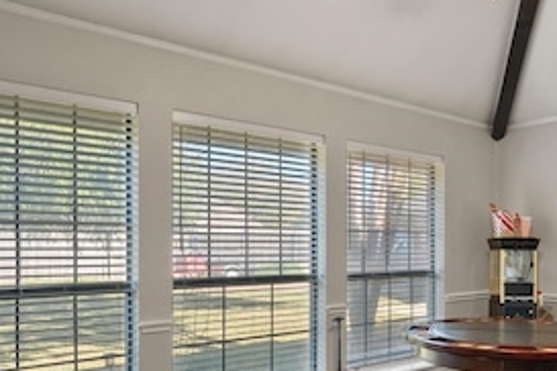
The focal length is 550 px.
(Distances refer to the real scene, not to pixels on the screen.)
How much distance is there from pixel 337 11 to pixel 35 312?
100 inches

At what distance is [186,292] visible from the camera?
141 inches

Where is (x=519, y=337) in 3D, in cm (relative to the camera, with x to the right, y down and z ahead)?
(136, 85, 284)

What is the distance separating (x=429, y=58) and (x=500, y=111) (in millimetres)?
1136

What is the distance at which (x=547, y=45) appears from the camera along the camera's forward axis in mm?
4330

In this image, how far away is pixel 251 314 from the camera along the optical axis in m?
3.82

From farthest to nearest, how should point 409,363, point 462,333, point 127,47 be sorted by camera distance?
point 409,363 → point 127,47 → point 462,333

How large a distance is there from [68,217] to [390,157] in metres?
2.49

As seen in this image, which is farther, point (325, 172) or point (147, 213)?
point (325, 172)

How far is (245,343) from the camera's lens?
12.4 feet

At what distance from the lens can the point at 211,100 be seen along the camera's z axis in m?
3.79

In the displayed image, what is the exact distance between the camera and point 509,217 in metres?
4.59

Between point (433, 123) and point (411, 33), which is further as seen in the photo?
point (433, 123)

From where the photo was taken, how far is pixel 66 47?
340cm

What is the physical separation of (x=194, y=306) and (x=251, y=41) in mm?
1725

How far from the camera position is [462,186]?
4.99 meters

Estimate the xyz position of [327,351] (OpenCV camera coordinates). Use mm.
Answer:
(371, 1256, 4015)

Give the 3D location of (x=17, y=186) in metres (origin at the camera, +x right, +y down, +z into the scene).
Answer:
(-1.29, 0.05, 3.19)

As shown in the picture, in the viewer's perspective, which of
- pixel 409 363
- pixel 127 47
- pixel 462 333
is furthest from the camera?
pixel 409 363

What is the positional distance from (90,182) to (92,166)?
0.09 metres

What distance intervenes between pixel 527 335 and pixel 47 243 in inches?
106

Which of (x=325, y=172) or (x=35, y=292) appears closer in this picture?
(x=35, y=292)

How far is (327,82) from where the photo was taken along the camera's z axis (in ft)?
14.0
